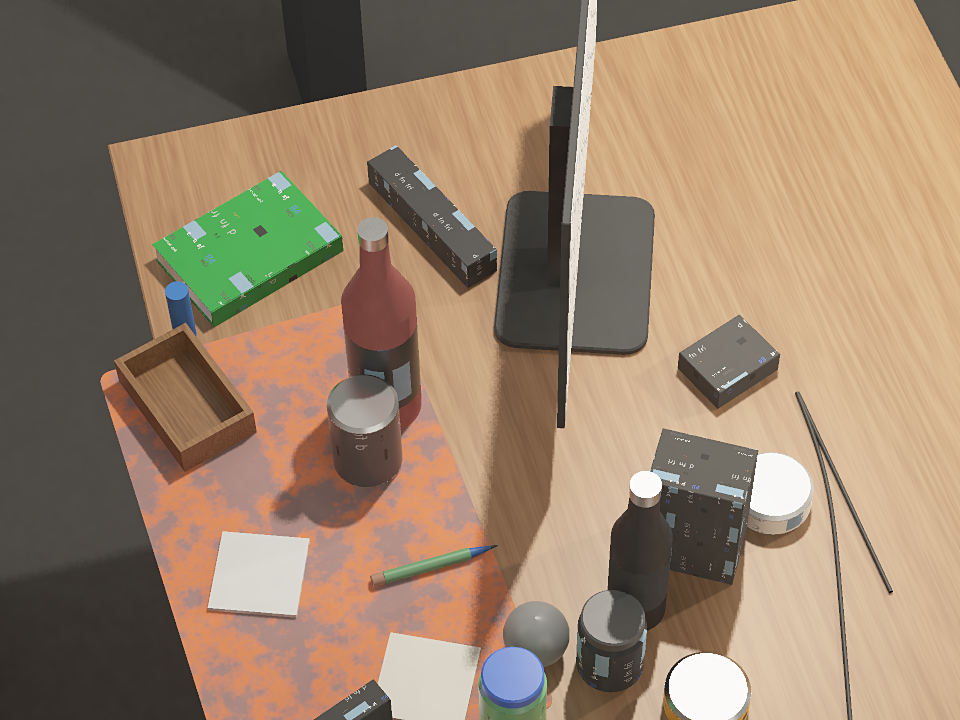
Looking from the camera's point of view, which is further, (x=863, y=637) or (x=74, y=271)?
(x=74, y=271)

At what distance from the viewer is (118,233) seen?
3813mm

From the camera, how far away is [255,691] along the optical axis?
2.35 m

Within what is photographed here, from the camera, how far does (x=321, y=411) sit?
2551mm

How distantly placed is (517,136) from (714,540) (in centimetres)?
63.7

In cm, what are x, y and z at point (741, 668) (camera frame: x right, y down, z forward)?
(25.8, 30.4, 232.8)

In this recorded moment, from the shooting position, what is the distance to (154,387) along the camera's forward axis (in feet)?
8.43

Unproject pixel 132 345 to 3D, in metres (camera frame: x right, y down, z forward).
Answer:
(-0.542, -0.023, 3.682)

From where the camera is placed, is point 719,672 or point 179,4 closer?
point 719,672

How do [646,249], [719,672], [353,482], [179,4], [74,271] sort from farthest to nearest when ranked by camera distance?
[179,4] > [74,271] > [646,249] > [353,482] > [719,672]

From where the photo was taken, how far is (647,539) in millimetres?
2261

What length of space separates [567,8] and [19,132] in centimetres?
96.0

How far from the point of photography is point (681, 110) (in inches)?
110.11

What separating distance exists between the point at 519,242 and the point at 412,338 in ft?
0.95

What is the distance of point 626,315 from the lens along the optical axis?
2.61 meters

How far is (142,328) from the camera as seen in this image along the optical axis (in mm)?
3701

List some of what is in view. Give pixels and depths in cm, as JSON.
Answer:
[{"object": "tile", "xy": [428, 678], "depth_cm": 235.6}, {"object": "cylinder", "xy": [179, 305], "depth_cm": 254.9}]

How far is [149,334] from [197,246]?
1.07m
